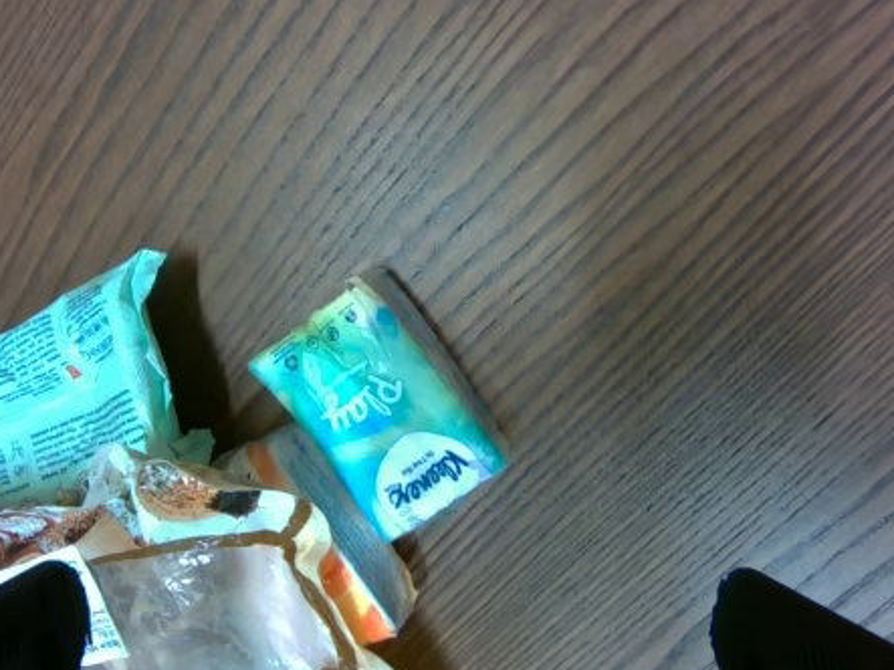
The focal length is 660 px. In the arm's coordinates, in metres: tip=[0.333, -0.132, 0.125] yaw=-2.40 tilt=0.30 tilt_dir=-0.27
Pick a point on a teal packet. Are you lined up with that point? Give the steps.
Teal packet: at (362, 374)
Spot straight below the gripper: (462, 416)
Error right in the image ≈ -0.030 m
Error up in the image ≈ 0.013 m
Image right, in the arm's axes = (cos(yaw), sin(yaw)) = (cos(-2.40), sin(-2.40)) = (-0.737, -0.675)
Image up, in the arm's axes = (-sin(yaw), cos(yaw)) = (0.675, -0.737)
Move = error right · image right + error up · image up = -0.030 · (-0.737, -0.675) + 0.013 · (0.675, -0.737) = (0.031, 0.011) m
Target = tip + move = (0.333, -0.132) + (0.031, 0.011) = (0.364, -0.121) m
Distance to move = √(0.031² + 0.011²) = 0.033 m
Lined up (within 0.02 m)? 0.033 ≥ 0.02, so no
